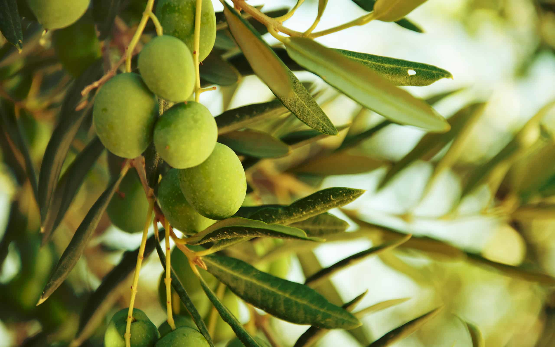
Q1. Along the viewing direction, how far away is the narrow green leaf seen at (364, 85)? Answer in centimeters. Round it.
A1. 18 cm

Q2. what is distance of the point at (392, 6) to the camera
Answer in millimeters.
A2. 197 mm

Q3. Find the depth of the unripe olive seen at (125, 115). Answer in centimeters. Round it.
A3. 17 cm

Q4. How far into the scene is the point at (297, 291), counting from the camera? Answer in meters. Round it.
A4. 0.21 m

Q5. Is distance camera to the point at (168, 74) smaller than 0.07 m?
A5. No

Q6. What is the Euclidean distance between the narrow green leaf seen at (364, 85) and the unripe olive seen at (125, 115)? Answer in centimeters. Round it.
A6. 7 cm

